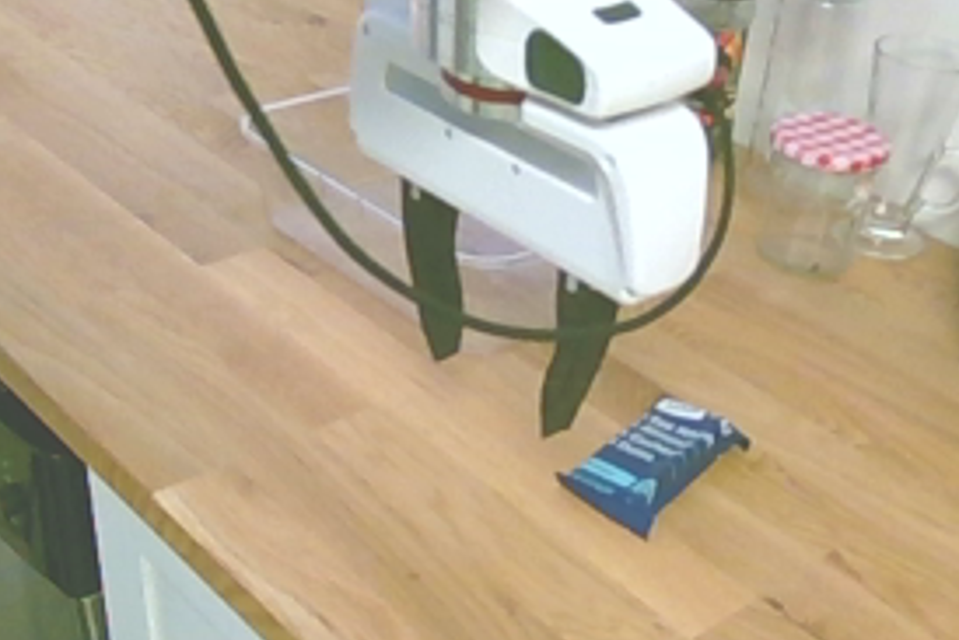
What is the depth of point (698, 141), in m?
0.539
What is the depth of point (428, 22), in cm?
54.2
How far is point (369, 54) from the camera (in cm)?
62.3
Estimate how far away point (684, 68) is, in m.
0.522
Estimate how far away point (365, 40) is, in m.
0.620
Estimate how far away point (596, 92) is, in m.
0.505
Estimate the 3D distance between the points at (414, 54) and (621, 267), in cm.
14.3
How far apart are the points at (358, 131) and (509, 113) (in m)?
0.112
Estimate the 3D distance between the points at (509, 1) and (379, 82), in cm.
12.7
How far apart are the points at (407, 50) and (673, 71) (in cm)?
14.2
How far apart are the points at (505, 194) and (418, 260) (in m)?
0.095
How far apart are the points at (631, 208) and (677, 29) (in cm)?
7.2
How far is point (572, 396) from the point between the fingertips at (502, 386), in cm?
5.5
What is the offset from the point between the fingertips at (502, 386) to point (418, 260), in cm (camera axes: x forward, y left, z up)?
-0.9, 4.1, 6.1
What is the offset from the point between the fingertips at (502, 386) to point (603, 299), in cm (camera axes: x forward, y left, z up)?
-7.9, -4.7, 3.2
